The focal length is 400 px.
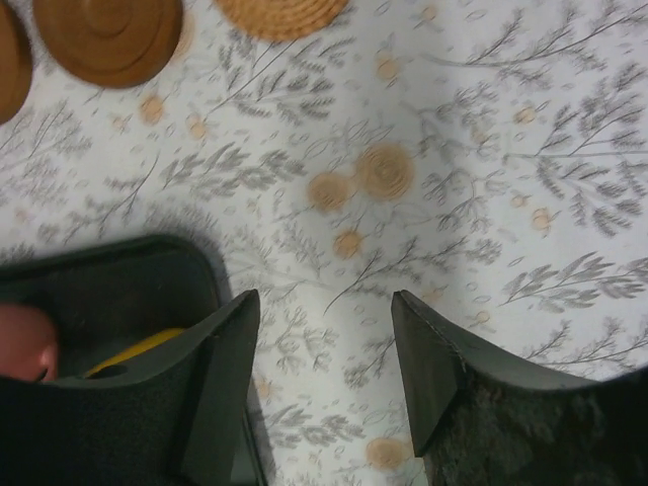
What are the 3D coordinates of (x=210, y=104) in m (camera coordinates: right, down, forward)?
(-0.083, -0.101, 0.280)

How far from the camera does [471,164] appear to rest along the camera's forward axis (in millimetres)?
260

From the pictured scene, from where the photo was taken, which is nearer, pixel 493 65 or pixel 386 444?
pixel 493 65

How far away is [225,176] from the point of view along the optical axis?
287 mm

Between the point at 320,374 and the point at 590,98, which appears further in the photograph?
the point at 320,374

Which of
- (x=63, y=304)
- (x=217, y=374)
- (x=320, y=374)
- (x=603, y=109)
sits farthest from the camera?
(x=63, y=304)

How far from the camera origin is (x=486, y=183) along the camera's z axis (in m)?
0.26

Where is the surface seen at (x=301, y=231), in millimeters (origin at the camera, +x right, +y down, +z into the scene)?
(-19, -12, 285)

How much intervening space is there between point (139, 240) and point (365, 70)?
0.20m

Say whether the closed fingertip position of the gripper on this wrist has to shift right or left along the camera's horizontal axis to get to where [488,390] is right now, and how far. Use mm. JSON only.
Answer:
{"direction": "right", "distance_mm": 26}

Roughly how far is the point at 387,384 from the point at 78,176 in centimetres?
28.4

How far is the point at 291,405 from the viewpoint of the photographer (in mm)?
307

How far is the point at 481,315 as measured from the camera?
10.79 inches

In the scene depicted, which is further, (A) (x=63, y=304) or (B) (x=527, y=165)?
(A) (x=63, y=304)

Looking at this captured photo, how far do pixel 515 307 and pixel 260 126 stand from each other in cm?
21.6

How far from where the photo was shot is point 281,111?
273 millimetres

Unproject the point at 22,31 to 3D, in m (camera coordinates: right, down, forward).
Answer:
(-0.224, -0.158, 0.288)

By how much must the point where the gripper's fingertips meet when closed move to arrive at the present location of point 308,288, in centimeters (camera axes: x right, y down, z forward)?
(-1.3, 1.1, 14.1)

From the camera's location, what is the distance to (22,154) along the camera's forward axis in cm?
30.9

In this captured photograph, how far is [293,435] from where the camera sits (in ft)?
1.02

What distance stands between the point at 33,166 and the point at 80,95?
0.07m

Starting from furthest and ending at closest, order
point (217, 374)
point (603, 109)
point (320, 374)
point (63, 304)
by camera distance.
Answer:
point (63, 304) > point (320, 374) > point (603, 109) > point (217, 374)

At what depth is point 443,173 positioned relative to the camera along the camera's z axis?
10.37 inches

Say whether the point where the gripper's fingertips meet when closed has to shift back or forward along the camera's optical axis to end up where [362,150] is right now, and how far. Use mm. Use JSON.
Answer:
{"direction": "forward", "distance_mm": 120}

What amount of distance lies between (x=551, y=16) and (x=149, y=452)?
298 millimetres

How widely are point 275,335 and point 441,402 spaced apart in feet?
0.74

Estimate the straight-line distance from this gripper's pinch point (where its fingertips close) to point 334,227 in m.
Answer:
0.14
